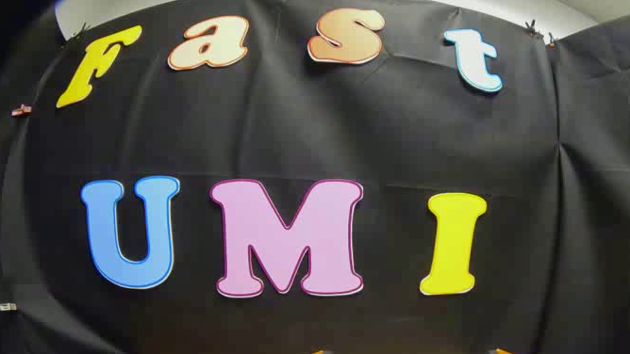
Not the pixel distance, the real one: how far is the spot at (598, 249) from the spot at (489, 56)?
1: 98 mm
2: 797 mm
3: 197 mm
4: 397 mm
2: 797 mm

what is distance of the spot at (473, 209) to the camera
1: 1164 mm
2: 733 mm
2: 733 mm

Please tell me the depth of the spot at (598, 249) as seen from the camera.
1: 586 mm
2: 962 mm
3: 218 mm
4: 357 mm
1: 586 mm

Can you tell if the spot at (146, 203) is closer to the camera than the spot at (523, 50)?
1: No
2: Yes
2: Yes

Tell me the distance from the viewpoint to the spot at (489, 56).
1: 799 mm
2: 523 mm
1: 799 mm

At what distance from the camera does the spot at (412, 219) appear?
1: 330 mm
2: 714 mm
3: 1546 mm
2: 714 mm

What's the z-distance of the spot at (299, 9) from the camera?
1: 157 mm
2: 72 mm
3: 343 mm
4: 746 mm
4: 746 mm

If you stretched a string from the spot at (523, 50) straight to the spot at (473, 209), how long would it be?
1: 158 mm
2: 340 mm
3: 730 mm
3: 730 mm

